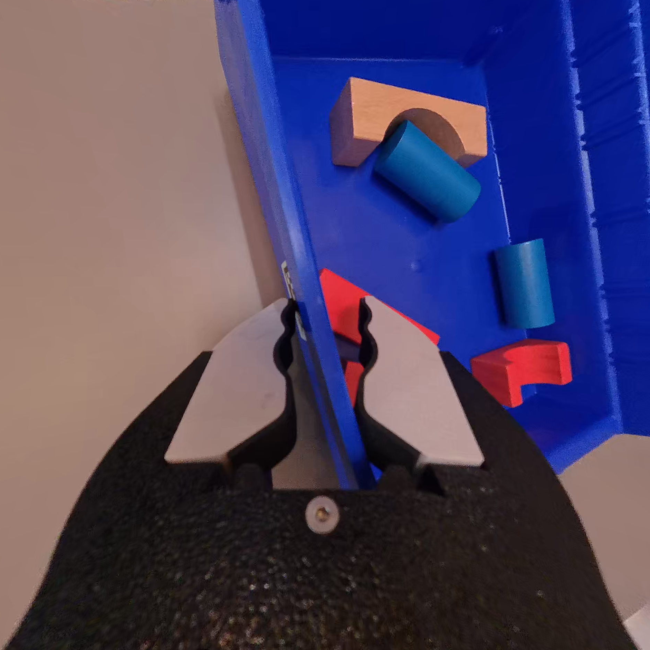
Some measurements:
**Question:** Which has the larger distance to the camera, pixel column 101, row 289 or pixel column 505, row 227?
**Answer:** pixel column 505, row 227

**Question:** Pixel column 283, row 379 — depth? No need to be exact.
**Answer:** 8 cm.

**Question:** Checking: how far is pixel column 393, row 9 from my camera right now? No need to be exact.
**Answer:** Roughly 15 cm.

